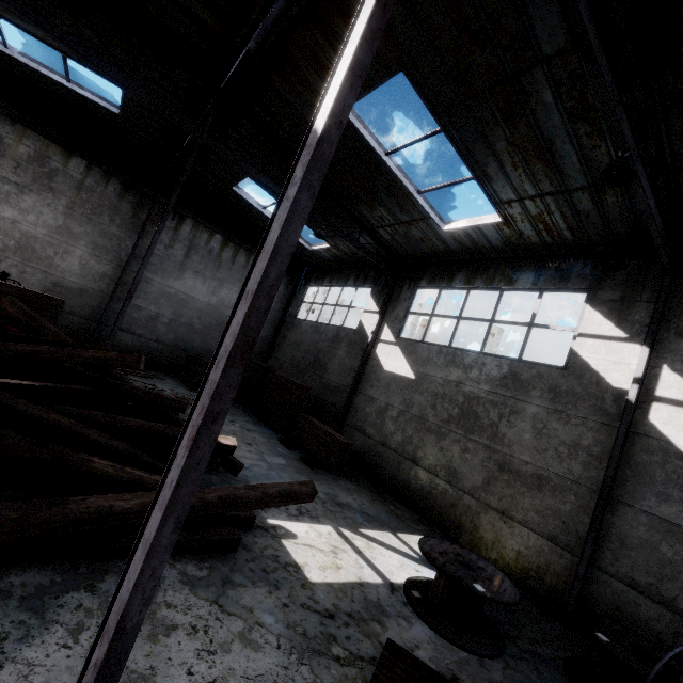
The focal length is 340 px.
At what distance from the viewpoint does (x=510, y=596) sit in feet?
16.2

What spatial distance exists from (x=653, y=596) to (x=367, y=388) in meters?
8.50

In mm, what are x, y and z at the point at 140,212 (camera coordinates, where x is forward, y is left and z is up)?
(15109, 8900, 5690)

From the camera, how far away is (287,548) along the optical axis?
5.41 m

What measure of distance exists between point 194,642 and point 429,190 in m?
9.83

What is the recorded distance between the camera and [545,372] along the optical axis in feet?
27.1

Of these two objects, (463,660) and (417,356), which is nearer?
(463,660)

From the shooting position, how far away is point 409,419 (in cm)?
1077

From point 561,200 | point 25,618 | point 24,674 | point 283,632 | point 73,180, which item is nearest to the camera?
point 24,674

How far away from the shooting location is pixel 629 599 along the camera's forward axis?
5973 mm

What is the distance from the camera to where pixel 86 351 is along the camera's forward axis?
207 inches

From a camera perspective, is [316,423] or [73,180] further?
[73,180]

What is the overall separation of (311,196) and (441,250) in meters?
10.4

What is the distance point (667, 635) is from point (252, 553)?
22.3 feet

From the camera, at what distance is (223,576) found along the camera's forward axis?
13.9 ft

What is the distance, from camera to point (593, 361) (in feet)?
24.9

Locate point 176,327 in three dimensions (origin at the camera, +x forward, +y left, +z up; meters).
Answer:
(16.61, 8.02, 0.70)

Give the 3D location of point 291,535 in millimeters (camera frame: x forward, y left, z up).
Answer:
(5848, 850, -3317)

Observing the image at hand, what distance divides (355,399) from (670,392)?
869cm

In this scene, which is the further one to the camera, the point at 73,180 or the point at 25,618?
the point at 73,180

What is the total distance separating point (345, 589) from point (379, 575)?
3.14 ft

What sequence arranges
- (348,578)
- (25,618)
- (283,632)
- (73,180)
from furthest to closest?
(73,180) → (348,578) → (283,632) → (25,618)

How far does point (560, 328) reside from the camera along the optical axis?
8.41 meters
